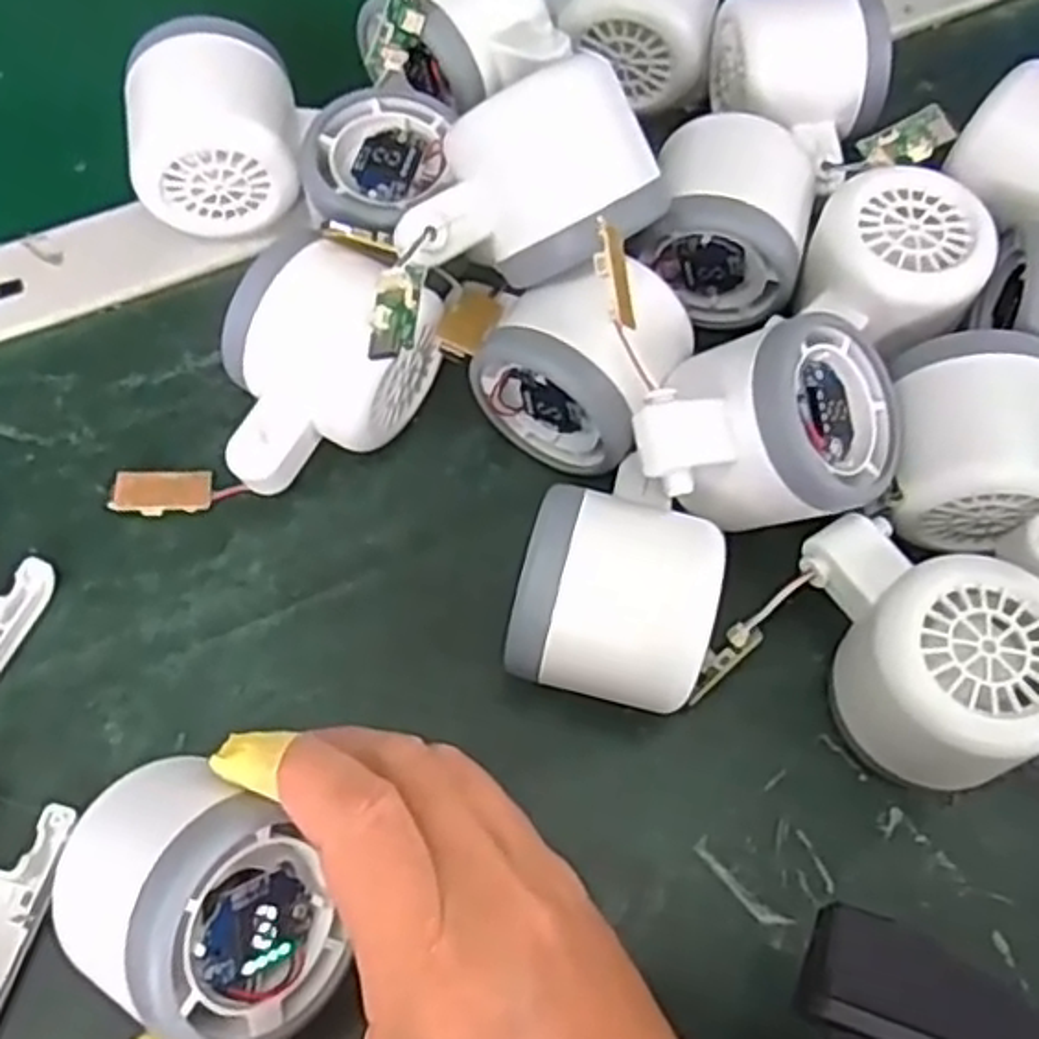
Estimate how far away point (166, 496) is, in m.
0.345
